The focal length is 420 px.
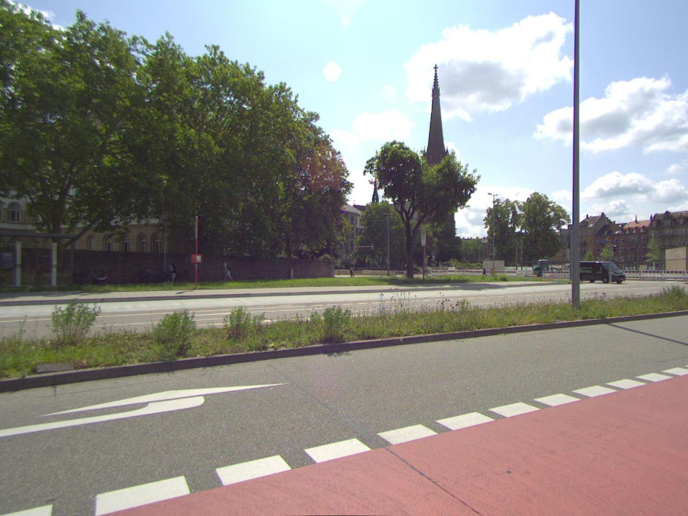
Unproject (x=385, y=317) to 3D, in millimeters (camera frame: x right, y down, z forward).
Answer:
(854, 1190, 8822)

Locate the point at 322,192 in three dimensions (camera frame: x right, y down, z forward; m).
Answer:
(-2.39, -6.88, 46.36)

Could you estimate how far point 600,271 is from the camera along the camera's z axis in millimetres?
43398

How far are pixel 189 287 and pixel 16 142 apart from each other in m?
10.6

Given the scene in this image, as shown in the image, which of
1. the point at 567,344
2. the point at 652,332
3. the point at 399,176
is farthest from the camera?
the point at 399,176

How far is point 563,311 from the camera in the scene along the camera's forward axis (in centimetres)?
1061

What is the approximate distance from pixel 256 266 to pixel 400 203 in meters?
16.6

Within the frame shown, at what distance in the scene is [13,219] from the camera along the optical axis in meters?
57.2

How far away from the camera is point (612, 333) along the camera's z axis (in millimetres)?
8682

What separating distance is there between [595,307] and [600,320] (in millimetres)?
978

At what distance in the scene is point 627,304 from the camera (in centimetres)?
1217

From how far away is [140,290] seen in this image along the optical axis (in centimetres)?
1877

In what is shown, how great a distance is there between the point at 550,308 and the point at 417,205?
79.9 ft

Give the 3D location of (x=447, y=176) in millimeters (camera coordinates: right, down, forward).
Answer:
(8078, -6090, 33079)

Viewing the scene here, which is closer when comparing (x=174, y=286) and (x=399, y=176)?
(x=174, y=286)

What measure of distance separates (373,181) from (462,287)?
44.7 ft

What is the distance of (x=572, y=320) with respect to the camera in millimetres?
10223

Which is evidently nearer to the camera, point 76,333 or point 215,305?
point 76,333

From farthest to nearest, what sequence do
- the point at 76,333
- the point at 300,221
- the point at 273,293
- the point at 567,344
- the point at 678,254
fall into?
the point at 678,254 > the point at 300,221 > the point at 273,293 > the point at 567,344 > the point at 76,333

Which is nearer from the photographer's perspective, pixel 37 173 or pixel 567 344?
pixel 567 344

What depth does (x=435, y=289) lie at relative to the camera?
23974 millimetres

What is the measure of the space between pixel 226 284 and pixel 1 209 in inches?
2075

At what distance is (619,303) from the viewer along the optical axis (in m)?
12.3
